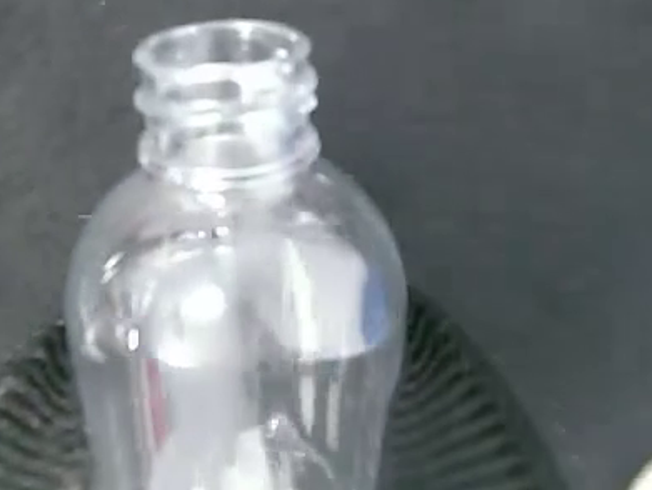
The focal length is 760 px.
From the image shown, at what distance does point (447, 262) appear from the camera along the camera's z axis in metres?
0.164

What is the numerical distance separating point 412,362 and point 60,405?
50 millimetres

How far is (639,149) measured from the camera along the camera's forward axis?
0.158m

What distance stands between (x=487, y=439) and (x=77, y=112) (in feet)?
0.305

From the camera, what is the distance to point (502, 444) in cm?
9.6

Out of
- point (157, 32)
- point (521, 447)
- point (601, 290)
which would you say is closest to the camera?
point (521, 447)

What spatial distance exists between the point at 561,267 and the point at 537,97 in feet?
0.128

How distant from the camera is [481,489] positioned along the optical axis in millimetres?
91

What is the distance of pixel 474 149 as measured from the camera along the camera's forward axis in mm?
154

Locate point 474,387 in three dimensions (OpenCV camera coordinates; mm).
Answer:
(20, 19, 106)

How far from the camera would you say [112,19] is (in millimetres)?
133

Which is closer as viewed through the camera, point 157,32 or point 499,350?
point 157,32

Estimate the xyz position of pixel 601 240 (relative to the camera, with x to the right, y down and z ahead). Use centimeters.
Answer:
(5.9, -0.1, 16.6)

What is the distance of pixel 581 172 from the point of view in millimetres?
159

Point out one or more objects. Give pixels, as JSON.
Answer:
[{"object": "uncapped bottle", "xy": [234, 295]}]

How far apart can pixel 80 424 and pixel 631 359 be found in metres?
0.130

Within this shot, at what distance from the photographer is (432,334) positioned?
11.7 cm

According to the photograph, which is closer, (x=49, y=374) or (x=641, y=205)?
(x=49, y=374)
